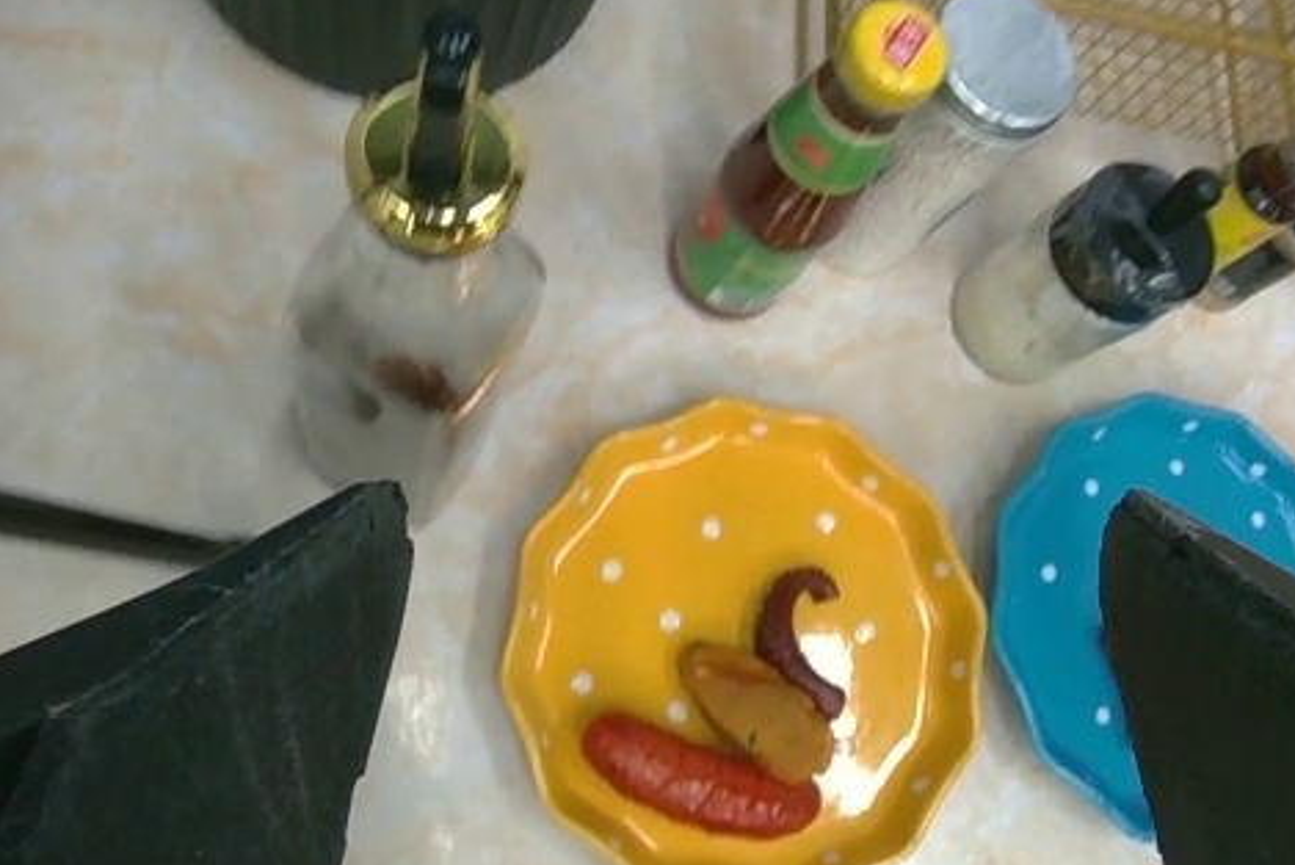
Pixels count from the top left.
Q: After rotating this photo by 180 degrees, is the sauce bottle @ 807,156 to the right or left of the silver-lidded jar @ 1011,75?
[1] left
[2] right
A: 2
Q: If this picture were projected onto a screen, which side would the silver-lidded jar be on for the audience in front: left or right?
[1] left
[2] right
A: 2
